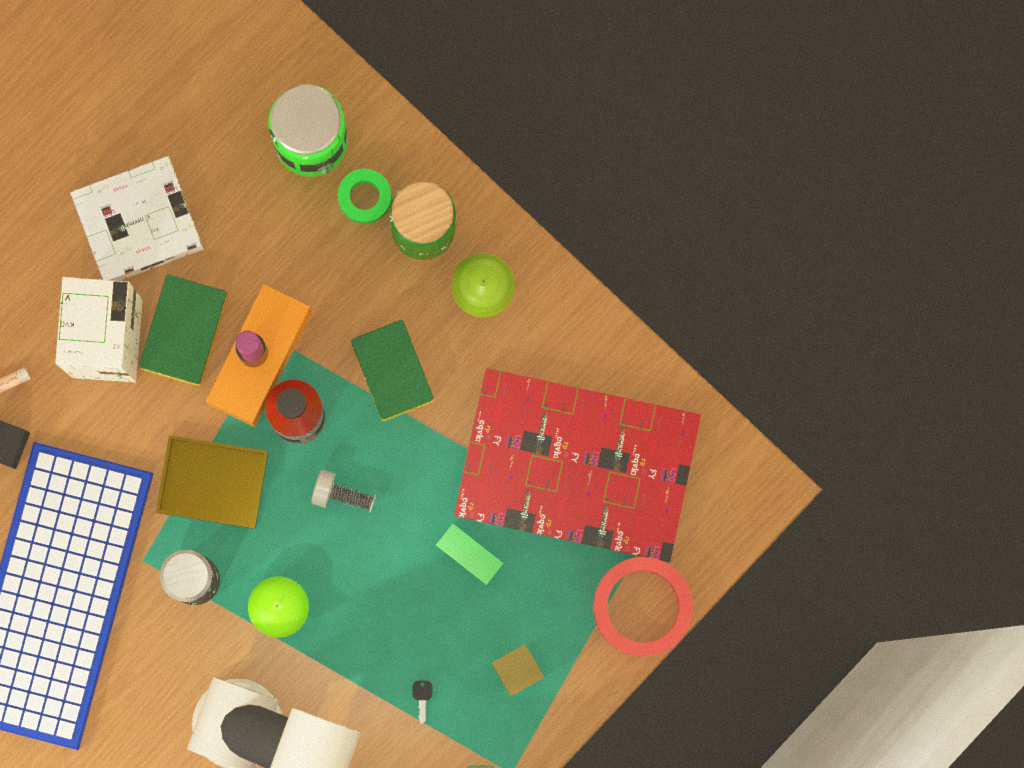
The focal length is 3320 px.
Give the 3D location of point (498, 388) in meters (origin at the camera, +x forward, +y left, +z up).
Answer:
(3.509, 0.014, -0.005)

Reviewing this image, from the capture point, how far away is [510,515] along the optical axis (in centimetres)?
349.6

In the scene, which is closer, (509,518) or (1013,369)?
(509,518)

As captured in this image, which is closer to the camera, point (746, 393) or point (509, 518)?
point (509, 518)

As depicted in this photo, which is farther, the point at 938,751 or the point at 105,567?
the point at 105,567

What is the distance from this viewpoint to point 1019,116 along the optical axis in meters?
4.46

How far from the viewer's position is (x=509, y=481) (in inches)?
137.79

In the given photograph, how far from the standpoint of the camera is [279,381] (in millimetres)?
3523

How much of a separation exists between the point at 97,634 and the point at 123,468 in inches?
6.95

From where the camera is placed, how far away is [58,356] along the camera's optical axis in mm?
3365

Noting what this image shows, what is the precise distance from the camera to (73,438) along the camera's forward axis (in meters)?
3.52

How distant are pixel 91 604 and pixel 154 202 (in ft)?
1.41

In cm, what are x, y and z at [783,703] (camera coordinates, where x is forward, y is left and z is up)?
(438.5, -35.9, -42.3)

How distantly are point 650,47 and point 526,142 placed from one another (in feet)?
0.69

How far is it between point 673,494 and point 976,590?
101.9cm

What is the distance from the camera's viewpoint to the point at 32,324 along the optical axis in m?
3.52

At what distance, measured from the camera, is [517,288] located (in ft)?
11.61
